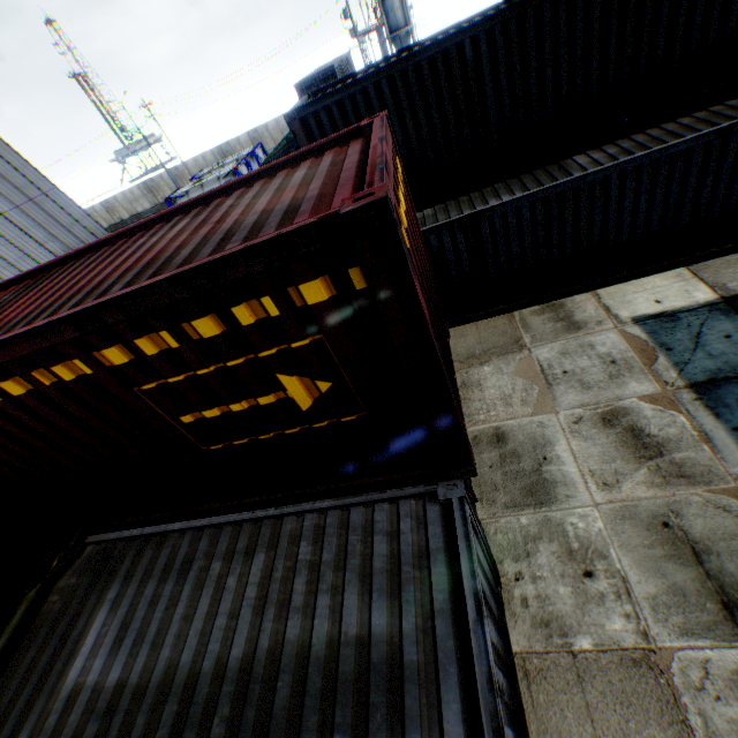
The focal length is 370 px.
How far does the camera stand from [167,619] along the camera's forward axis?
13.7 ft

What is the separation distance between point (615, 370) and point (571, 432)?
1818 mm

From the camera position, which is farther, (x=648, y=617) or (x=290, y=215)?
(x=648, y=617)

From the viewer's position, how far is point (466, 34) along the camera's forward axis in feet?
24.1

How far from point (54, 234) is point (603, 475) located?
36.9 metres

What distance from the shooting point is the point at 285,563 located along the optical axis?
4.12 m

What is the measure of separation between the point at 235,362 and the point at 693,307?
969cm

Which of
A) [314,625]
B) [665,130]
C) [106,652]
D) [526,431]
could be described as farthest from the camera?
[665,130]

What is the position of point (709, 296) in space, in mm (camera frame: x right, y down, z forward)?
(7467, -1579, 8086)

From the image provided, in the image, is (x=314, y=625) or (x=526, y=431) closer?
(x=314, y=625)

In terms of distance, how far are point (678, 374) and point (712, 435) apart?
1.41m

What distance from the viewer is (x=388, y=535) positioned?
155 inches

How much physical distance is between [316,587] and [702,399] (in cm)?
730

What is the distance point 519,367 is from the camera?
8617 millimetres

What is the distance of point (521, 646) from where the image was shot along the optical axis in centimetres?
514

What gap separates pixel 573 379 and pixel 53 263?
931 centimetres

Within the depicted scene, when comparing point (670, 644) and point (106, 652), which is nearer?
point (106, 652)

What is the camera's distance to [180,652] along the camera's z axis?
3.87m

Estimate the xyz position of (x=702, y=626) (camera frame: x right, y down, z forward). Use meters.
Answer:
(4.21, 3.25, 4.66)

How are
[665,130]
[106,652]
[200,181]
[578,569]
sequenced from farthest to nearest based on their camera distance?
[200,181], [665,130], [578,569], [106,652]

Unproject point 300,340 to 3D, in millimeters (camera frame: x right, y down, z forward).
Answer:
(-519, -214, 2791)

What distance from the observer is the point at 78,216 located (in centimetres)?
3000

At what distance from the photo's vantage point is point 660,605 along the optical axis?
493 cm
